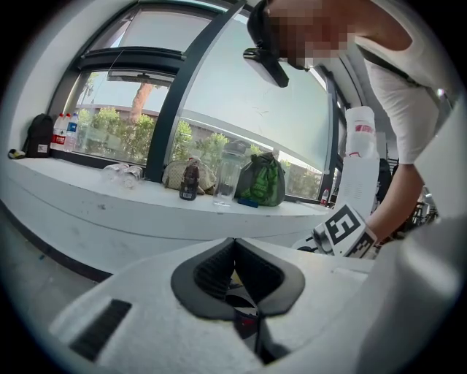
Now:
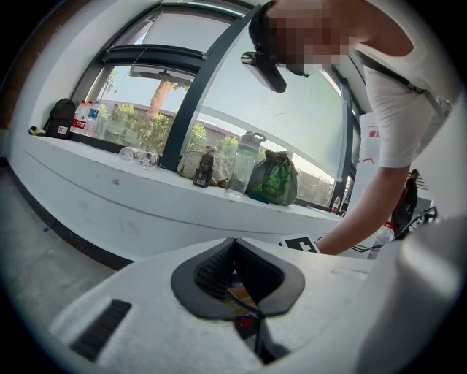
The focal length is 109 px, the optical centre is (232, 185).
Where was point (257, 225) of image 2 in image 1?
[248, 231]
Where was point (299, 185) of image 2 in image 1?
[287, 182]
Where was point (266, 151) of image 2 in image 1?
[252, 156]
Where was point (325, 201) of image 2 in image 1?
[314, 192]
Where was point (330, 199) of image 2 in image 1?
[319, 190]
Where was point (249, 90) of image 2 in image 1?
[232, 90]
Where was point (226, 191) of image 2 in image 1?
[214, 200]
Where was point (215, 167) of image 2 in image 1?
[201, 176]
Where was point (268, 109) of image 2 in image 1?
[253, 108]
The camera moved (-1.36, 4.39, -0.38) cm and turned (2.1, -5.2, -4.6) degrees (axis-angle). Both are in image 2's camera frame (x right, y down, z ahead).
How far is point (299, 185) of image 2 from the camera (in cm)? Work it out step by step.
Same point in image 1: (287, 182)
Lens distortion: too large to triangulate
Estimated depth ≈ 87.9 cm
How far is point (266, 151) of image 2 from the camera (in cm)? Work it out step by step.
Same point in image 1: (252, 156)
Lens distortion: small
Without the rotation = (252, 156) rotated by (-2.1, 5.2, 4.6) degrees = (264, 162)
Parallax in y = 162 − 151 = 11 px
Pixels from centre = 162 − 185 = -23 px
Depth = (focal length × move down − pixels from centre × move ahead) ÷ parallax = (109 × 4.39 − (-23) × (-0.38)) ÷ 11 = (478.51 − 8.74) ÷ 11 = 469.77 ÷ 11 = 42.7 cm
